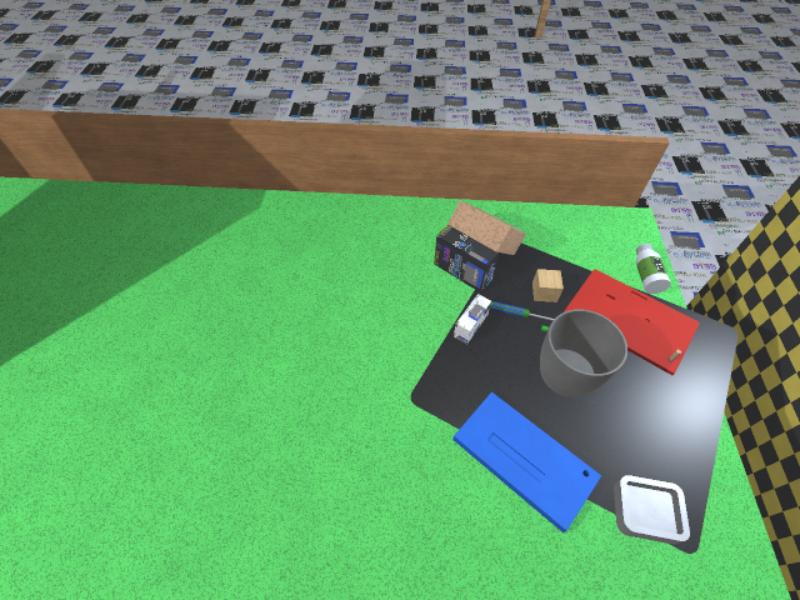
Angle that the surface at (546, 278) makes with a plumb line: 90°
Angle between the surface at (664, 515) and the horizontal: 0°
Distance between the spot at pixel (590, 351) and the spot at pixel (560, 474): 0.225 m
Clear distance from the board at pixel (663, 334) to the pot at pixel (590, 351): 0.055 m
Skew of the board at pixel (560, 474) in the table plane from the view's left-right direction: 42°
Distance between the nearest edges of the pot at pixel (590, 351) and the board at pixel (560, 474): 0.073 m
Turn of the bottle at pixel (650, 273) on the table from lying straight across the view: 88°
